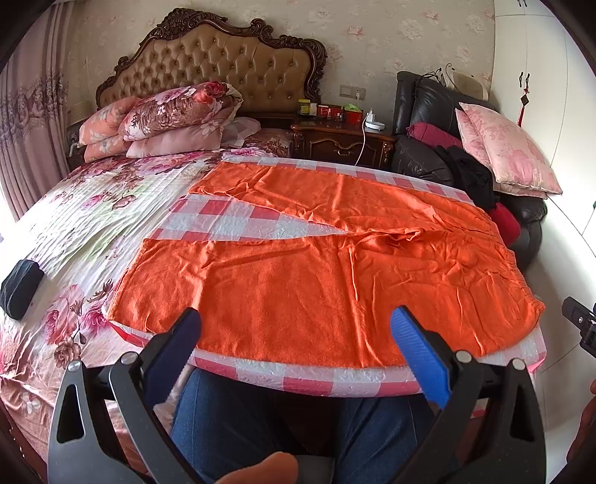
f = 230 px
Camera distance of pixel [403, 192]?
21.0 inches
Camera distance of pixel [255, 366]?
9.7 inches
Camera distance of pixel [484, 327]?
10.1 inches
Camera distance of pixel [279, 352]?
10.2 inches
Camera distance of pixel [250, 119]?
55.9 inches
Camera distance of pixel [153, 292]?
12.2 inches
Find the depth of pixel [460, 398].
1.8 inches
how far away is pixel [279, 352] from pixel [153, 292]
8.7 inches
